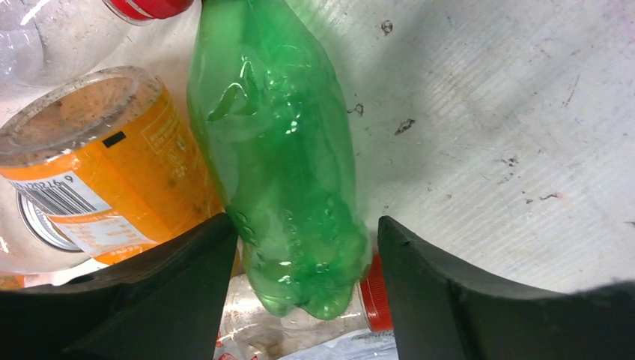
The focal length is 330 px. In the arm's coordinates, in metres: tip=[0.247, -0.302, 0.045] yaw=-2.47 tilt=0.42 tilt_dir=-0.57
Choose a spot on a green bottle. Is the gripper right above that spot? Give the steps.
Green bottle: pixel (265, 97)
Spot straight below the gripper: (304, 220)
Gap right in the image ≈ -0.010 m
Gap up in the image ≈ 0.059 m
Image right, in the arm's axes = (cos(yaw), sin(yaw)) = (cos(-2.47), sin(-2.47)) = (-0.783, -0.622)
Image up, in the arm's axes = (-sin(yaw), cos(yaw)) = (0.622, -0.783)
Move = gap right × image right + gap up × image up = -0.010 × (-0.783, -0.622) + 0.059 × (0.622, -0.783) = (0.045, -0.040) m
Target = tip + move = (0.247, -0.302) + (0.045, -0.040) = (0.292, -0.342) m
Distance to move = √(0.045² + (-0.040)²) = 0.060 m
Lined up (within 0.02 m)? 0.060 ≥ 0.02, so no
